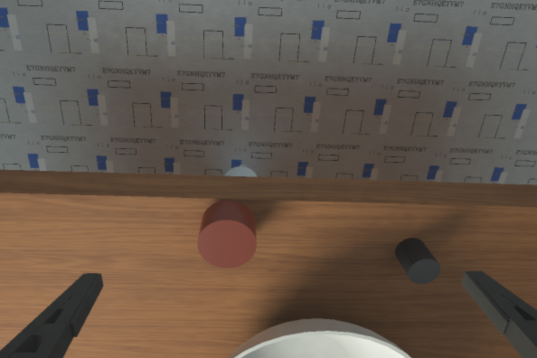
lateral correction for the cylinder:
left
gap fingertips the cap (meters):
0.157
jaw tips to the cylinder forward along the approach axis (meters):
0.097
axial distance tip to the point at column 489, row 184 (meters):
0.146
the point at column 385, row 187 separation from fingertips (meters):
0.167
